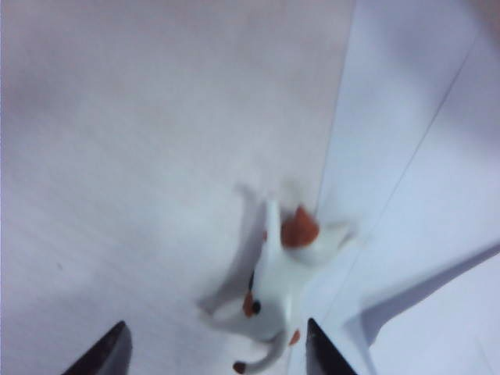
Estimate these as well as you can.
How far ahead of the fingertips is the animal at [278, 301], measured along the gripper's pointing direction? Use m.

0.018

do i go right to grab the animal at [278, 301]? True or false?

true

